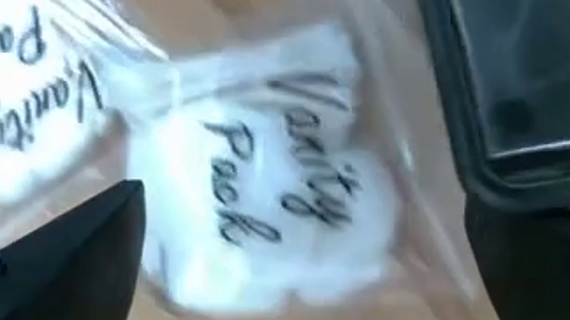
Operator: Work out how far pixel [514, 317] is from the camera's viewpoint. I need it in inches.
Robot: 4 inches
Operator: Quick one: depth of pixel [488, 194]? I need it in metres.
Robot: 0.10 metres
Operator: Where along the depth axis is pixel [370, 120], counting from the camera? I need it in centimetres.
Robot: 15 centimetres
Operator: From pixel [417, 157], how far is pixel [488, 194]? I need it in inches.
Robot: 2 inches
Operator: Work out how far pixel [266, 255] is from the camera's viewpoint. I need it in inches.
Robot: 6 inches
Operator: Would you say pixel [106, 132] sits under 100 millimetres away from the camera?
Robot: nope
